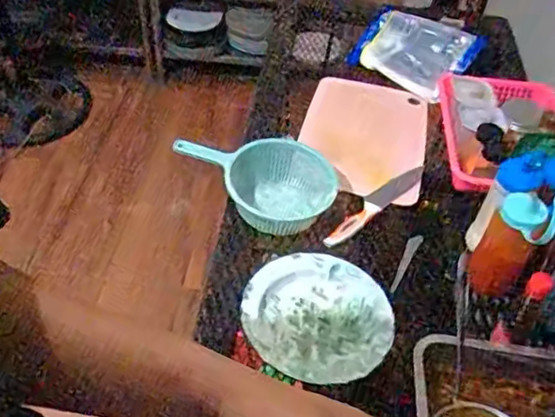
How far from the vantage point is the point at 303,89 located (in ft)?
4.11

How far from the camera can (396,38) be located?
49.91 inches

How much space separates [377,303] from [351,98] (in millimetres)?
592

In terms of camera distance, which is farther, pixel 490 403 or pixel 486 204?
pixel 486 204

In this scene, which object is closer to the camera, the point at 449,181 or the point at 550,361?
the point at 550,361

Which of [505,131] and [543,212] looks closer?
[543,212]

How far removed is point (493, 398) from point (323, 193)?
39.5 cm

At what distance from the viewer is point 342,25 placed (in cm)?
135.6

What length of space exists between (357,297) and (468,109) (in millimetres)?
468

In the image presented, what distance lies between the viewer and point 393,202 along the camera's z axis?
1.00m

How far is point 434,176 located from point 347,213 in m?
0.17

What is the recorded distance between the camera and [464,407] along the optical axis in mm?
757

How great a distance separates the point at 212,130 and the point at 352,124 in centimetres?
33.7

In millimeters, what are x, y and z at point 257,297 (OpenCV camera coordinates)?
(-30, 129, 835)

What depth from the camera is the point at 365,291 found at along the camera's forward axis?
2.828ft

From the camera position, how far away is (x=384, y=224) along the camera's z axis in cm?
96.8

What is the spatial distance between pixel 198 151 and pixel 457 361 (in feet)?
1.64

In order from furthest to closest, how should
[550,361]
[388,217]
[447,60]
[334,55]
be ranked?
[334,55], [447,60], [388,217], [550,361]

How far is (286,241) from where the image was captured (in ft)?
3.10

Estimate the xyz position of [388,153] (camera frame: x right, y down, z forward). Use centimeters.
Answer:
(26.2, -13.1, 134.9)

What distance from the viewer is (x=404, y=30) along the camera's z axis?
4.096 ft

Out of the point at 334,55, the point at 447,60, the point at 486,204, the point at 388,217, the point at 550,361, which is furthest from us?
the point at 334,55

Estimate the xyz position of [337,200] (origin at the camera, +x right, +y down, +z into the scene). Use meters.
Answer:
(0.101, -0.014, 0.974)
